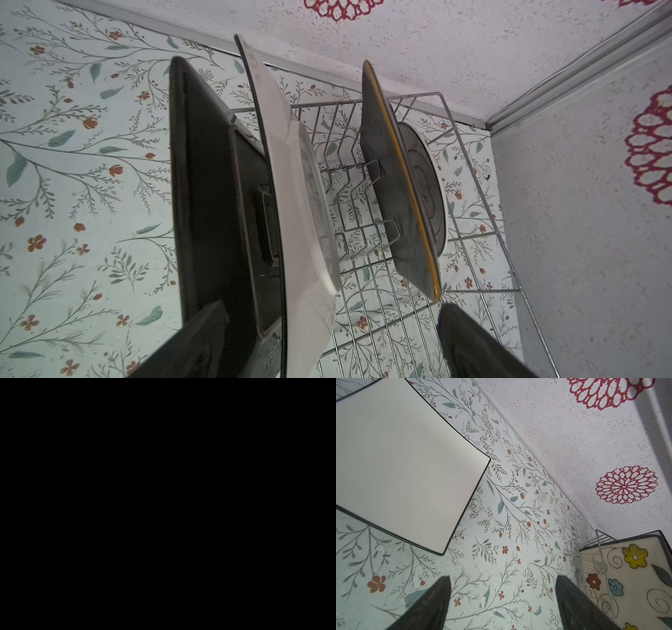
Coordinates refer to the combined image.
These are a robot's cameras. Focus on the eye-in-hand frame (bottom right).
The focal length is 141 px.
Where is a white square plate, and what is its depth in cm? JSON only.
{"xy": [390, 461], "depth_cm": 20.3}
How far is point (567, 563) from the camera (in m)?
0.441
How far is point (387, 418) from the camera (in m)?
0.216
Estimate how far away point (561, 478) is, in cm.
57.3
